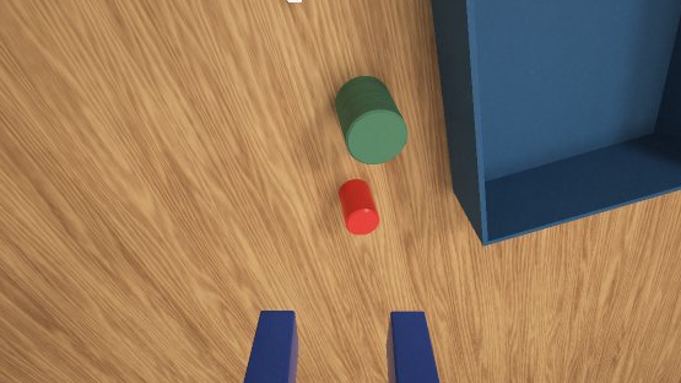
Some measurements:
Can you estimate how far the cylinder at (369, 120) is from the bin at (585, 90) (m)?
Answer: 0.193 metres
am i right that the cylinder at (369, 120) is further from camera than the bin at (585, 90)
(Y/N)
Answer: N
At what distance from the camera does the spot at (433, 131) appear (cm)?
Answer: 36.7 centimetres
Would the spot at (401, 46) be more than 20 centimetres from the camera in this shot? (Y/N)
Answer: Y
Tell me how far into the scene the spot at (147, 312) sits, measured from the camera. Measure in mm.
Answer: 447 millimetres
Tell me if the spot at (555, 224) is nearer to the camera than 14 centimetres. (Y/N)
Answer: N
